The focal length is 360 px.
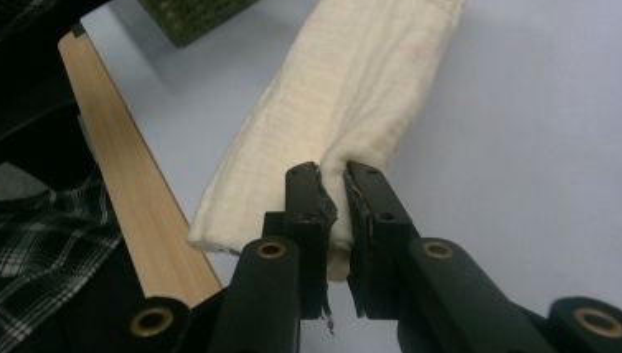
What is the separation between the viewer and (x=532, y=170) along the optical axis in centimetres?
20.0

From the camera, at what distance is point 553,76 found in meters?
0.232

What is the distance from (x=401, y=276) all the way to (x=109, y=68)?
1.356 ft

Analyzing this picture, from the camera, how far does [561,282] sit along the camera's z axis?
0.167 metres

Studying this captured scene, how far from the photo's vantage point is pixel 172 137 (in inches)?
11.47

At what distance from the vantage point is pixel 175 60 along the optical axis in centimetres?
35.6

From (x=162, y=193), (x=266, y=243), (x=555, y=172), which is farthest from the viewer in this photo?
(x=162, y=193)

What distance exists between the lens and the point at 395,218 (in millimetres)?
77

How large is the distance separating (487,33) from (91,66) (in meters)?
0.428

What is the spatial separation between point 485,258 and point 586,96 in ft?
0.406

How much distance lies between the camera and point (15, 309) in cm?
28.1

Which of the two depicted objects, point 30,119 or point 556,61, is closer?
point 556,61

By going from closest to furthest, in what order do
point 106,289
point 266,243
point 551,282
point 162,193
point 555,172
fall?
point 266,243 < point 551,282 < point 555,172 < point 162,193 < point 106,289

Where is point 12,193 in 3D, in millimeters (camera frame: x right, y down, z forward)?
(-1144, 67, 1327)

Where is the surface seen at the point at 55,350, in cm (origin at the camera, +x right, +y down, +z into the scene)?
(-20.0, 13.6, 27.4)

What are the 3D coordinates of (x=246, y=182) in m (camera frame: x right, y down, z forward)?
(-0.025, 0.002, 0.136)

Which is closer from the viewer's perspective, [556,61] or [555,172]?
[555,172]

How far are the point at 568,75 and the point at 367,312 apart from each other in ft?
0.761

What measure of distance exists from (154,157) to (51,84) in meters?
0.297

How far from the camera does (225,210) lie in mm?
128

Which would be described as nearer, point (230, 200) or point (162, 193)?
point (230, 200)

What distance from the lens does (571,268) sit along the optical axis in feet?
0.557

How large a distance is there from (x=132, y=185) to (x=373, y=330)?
0.224 m
